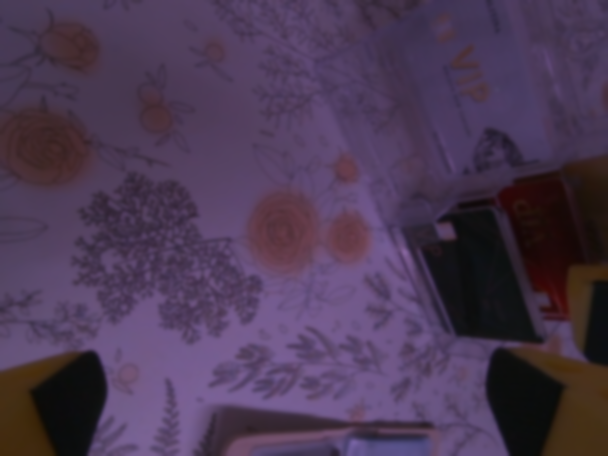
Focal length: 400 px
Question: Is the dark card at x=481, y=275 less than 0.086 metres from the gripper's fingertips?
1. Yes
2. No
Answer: 2.

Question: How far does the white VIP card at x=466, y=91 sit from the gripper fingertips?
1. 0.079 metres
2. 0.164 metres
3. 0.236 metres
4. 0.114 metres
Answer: 2.

